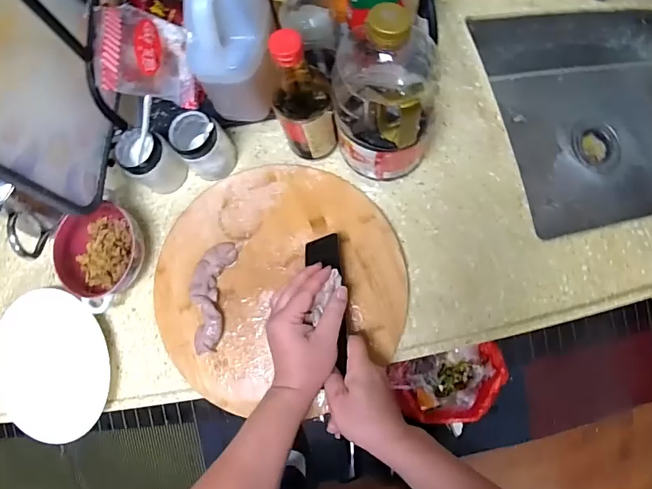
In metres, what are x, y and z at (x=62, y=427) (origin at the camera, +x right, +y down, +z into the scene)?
(-0.374, 0.258, 0.593)

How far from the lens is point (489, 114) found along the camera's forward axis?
657 mm

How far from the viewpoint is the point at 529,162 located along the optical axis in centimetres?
90.3

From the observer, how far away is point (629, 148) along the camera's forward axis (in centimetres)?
90.3

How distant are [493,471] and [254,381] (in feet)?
3.688

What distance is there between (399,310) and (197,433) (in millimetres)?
1084

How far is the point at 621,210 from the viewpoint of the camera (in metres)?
0.892

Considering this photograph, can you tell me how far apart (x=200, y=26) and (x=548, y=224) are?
0.748 m

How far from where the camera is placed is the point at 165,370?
64.0cm

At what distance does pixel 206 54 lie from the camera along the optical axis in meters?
0.492

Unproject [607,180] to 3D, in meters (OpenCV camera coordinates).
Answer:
(0.582, -0.140, 0.894)

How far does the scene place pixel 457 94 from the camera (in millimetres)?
671

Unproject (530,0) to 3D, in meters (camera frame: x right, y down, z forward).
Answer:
(0.342, -0.407, 0.693)

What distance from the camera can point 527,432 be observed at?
1378mm

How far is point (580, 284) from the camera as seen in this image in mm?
615

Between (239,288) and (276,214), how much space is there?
10.7 centimetres
